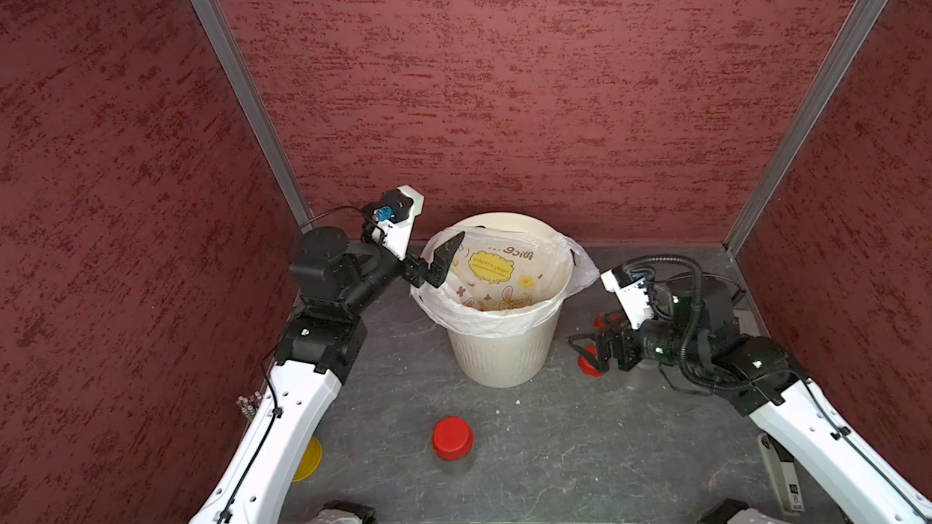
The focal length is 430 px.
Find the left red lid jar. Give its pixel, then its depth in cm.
(453, 437), 75.8 cm
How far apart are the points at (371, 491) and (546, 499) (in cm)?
33.2
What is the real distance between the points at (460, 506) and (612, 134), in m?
0.85
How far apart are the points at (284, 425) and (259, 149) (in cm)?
79.5
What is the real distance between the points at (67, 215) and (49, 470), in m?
0.32
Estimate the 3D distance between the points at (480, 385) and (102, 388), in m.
0.62
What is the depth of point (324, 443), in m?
0.88
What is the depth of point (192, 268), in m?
0.78
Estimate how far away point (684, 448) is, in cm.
88.1
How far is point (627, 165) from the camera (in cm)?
106.6
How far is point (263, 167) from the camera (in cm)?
101.7
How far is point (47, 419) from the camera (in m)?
0.53
